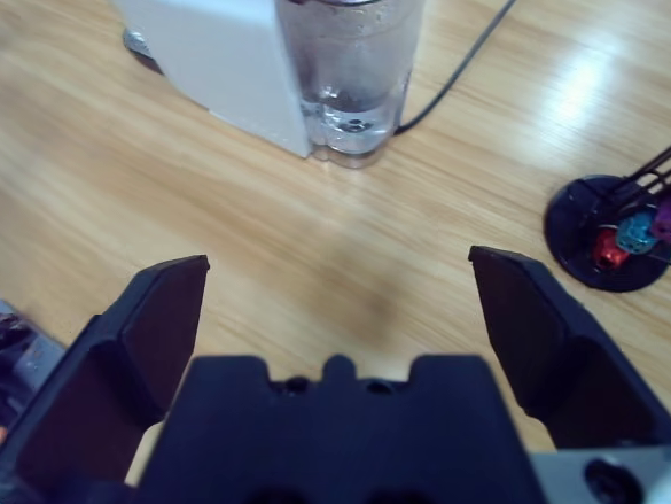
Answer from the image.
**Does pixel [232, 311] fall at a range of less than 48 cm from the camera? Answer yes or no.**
Yes.

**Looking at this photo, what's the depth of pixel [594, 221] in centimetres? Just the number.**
29.4

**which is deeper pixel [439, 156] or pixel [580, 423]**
pixel [439, 156]

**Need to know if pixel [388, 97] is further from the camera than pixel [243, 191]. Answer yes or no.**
No.

